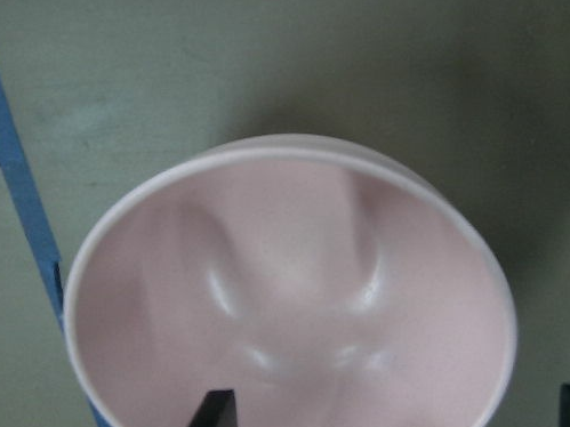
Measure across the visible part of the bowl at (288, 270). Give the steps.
Physical span: about 11.4 cm
Edges: (65, 307), (513, 307)
Apparent span = 513 - 65 = 448 px
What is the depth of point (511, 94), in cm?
16.7
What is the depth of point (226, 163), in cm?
12.3
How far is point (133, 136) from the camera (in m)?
0.17
